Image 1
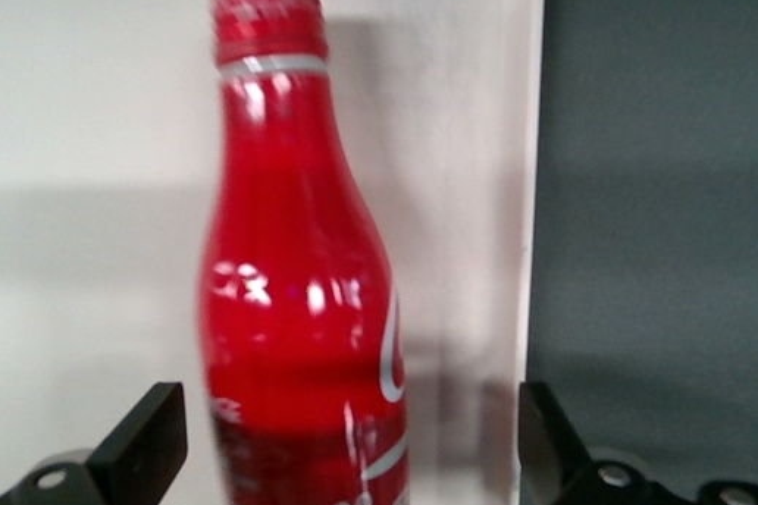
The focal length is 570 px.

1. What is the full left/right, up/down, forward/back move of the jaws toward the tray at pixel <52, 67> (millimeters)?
104 mm to the left; 93 mm up; 50 mm forward
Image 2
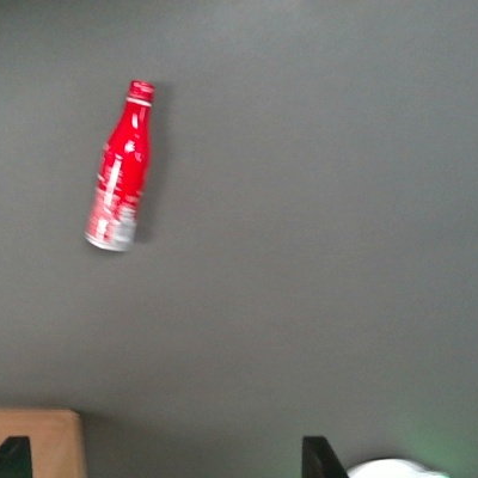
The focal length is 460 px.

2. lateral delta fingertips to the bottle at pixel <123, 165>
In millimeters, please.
67 mm to the left
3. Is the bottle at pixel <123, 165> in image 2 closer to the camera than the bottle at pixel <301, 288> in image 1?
no
